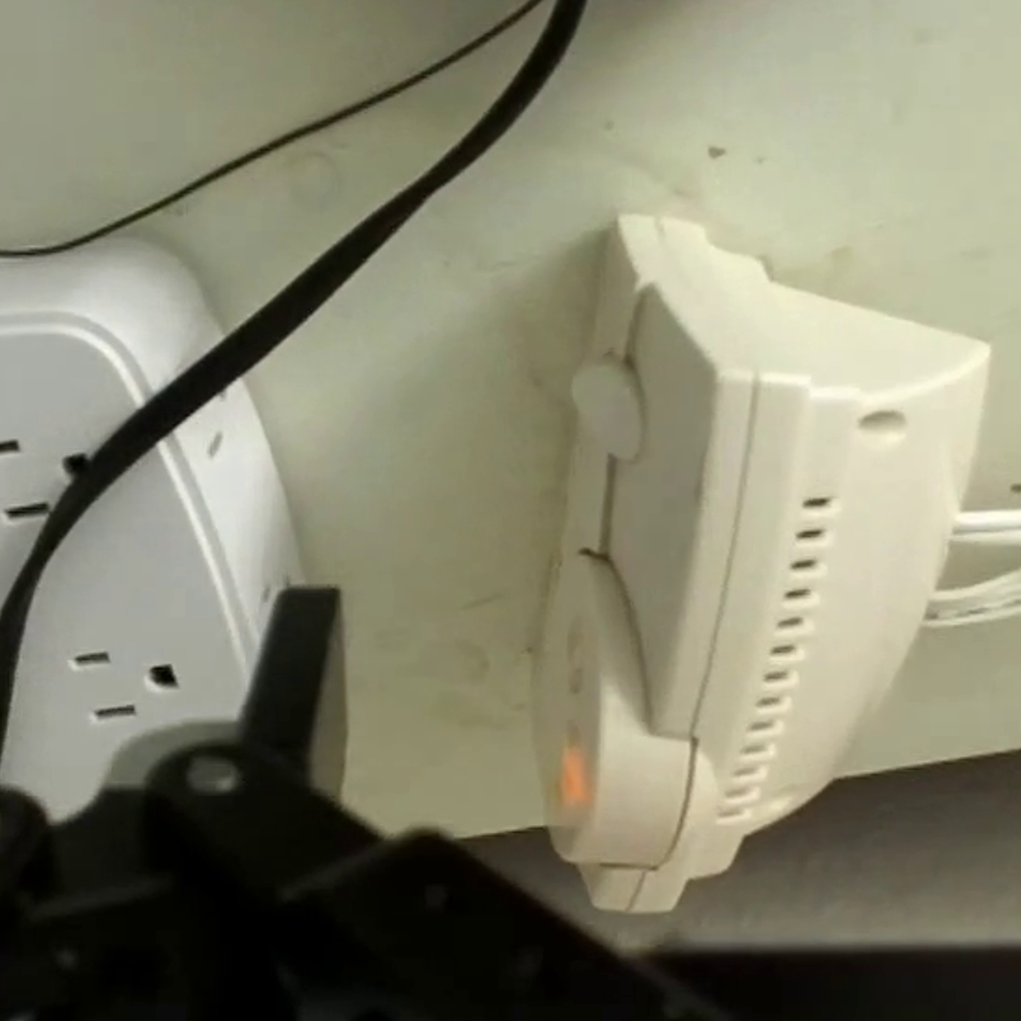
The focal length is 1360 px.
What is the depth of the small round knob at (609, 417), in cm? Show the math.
Physical size: about 1.6 cm
Edge pixels: (599, 363), (618, 458)
Apparent size = sqrt((618 - 599)^2 + (458 - 363)^2) = 97 px
Distance = focal length * physical size / apparent size = 1360 * 1.6 / 97 = 22.4 cm
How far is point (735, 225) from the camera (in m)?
0.25
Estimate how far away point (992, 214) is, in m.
0.24
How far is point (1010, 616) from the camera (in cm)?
27.8
